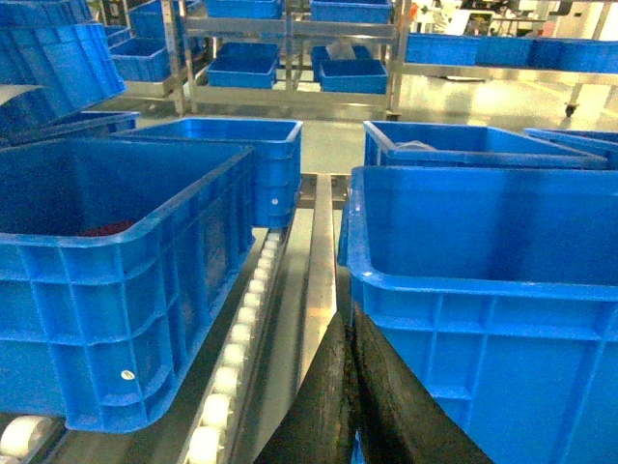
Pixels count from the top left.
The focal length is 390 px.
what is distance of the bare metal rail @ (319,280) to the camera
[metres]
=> 0.543 metres
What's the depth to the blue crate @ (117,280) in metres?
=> 0.249 metres
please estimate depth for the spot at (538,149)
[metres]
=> 0.795 metres
